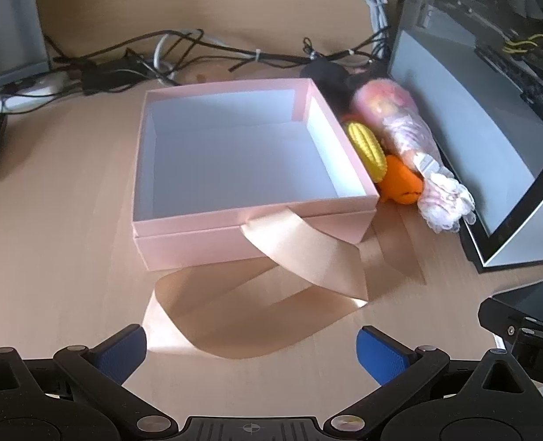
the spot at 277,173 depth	356 mm
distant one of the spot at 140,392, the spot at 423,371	the spot at 140,392
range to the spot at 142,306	257 mm
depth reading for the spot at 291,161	367 mm
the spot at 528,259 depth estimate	284 mm
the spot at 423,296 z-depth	280 mm
